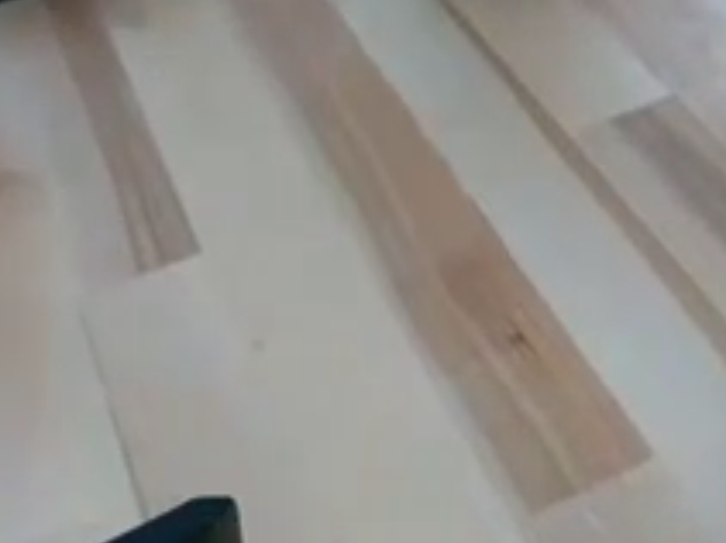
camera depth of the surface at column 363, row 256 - 36.7 cm.
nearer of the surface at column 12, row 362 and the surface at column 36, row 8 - The surface at column 12, row 362.
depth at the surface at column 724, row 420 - 29.5 cm.
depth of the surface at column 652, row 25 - 42.8 cm.
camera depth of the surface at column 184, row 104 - 44.2 cm.
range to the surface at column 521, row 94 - 41.0 cm.
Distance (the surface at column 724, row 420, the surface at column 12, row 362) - 21.7 cm.
